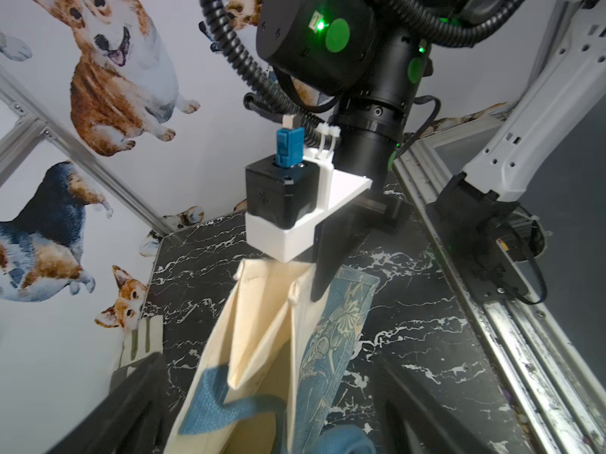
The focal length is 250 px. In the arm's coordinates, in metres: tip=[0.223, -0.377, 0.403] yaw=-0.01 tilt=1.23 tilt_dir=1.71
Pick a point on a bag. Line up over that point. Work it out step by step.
Bag: at (236, 417)
Where the gripper would land: (377, 437)
Error right in the image ≈ -0.042 m
Error up in the image ≈ -0.008 m (measured in the arm's xy plane; from this camera angle, the point appears above the landing spot)
Image right, in the arm's axes = (cos(yaw), sin(yaw)) = (cos(-0.01), sin(-0.01)) = (1.000, -0.010)
Image up, in the arm's axes = (-sin(yaw), cos(yaw)) = (0.010, 1.000)
Move = error right × image right + error up × image up = -0.042 × (1.000, -0.010) + (-0.008) × (0.010, 1.000) = (-0.042, -0.008) m
Target = tip + move = (0.223, -0.377) + (-0.042, -0.008) = (0.181, -0.385) m
Length of the move = √((-0.042)² + (-0.008)²) = 0.043 m
Lined up before the move (within 0.02 m)? 0.043 ≥ 0.02, so no
